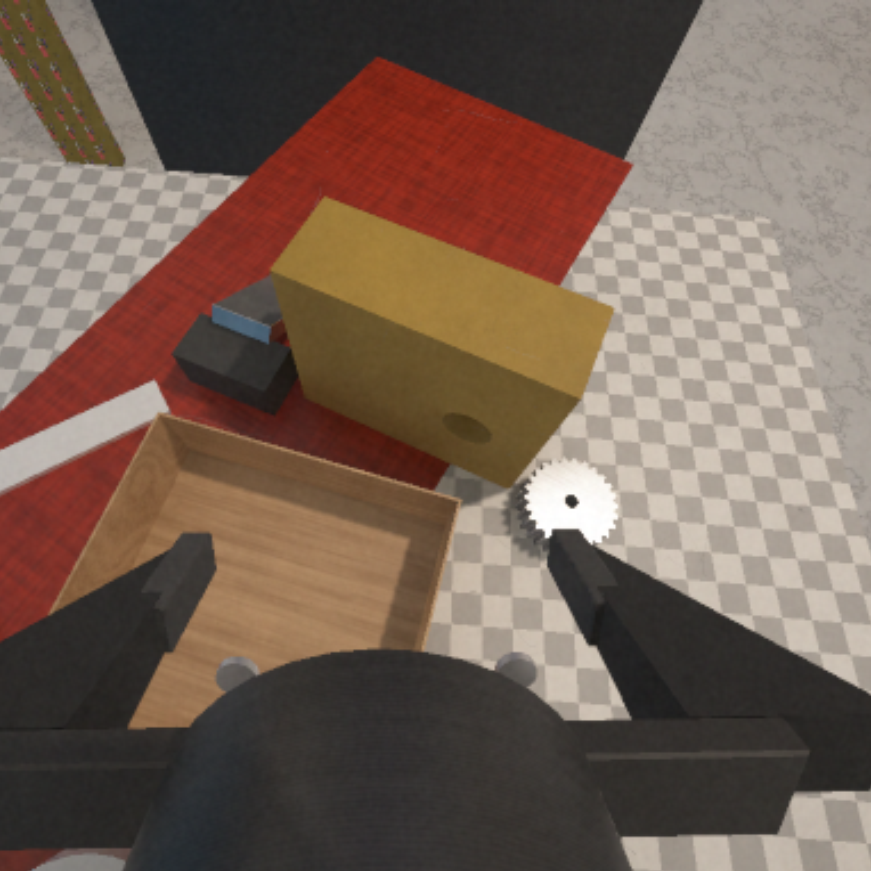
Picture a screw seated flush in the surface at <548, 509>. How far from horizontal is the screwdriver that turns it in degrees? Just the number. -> 89
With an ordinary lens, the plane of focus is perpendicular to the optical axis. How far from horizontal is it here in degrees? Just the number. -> 25
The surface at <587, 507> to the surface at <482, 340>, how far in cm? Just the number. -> 14
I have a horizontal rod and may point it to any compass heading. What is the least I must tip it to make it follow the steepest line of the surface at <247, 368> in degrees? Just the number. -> 1
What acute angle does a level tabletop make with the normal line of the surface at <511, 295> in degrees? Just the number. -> 90
